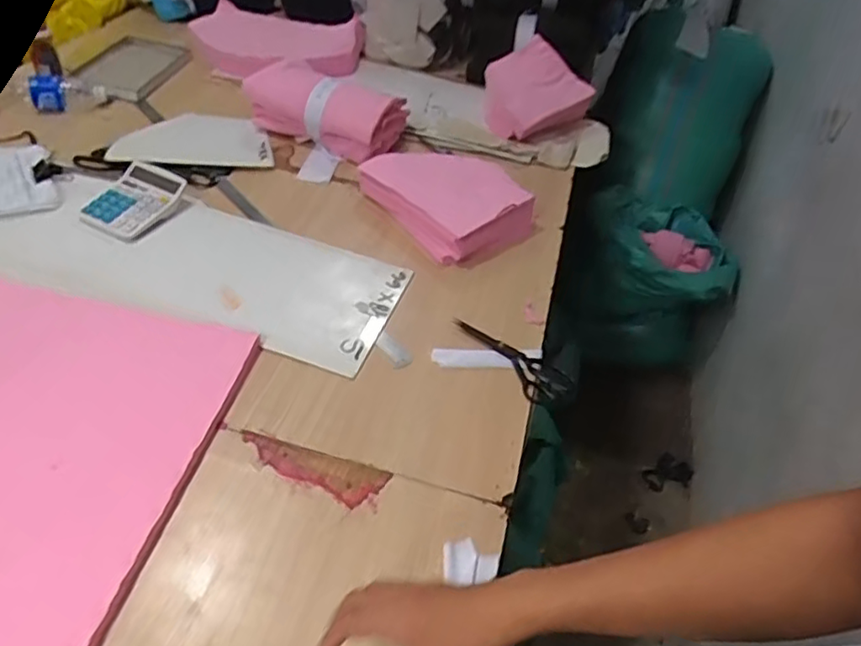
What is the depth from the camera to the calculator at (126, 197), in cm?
105.5
